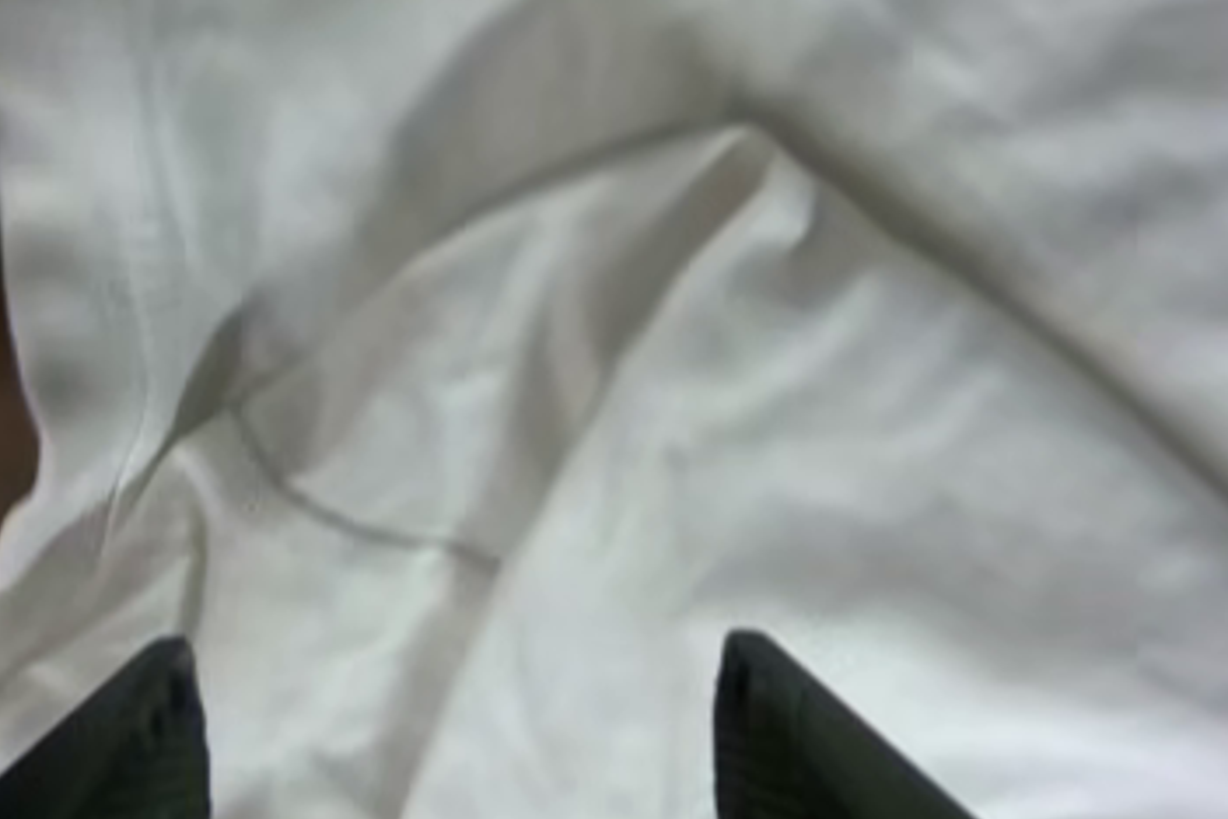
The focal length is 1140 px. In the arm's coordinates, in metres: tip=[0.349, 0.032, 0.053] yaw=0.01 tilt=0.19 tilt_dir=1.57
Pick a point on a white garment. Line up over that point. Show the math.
White garment: at (362, 117)
Spot straight below the gripper: (462, 447)
Error right in the image ≈ -0.013 m
Error up in the image ≈ 0.042 m
Image right, in the arm's axes = (cos(yaw), sin(yaw)) = (cos(0.01), sin(0.01)) = (1.000, 0.010)
Image up, in the arm's axes = (-sin(yaw), cos(yaw)) = (-0.010, 1.000)
Move = error right · image right + error up · image up = -0.013 · (1.000, 0.010) + 0.042 · (-0.010, 1.000) = (-0.013, 0.042) m
New position = tip + move = (0.349, 0.032) + (-0.013, 0.042) = (0.336, 0.074) m
Distance to move = √((-0.013)² + 0.042²) = 0.044 m
Lined up already (within 0.02 m)? 0.044 ≥ 0.02, so no
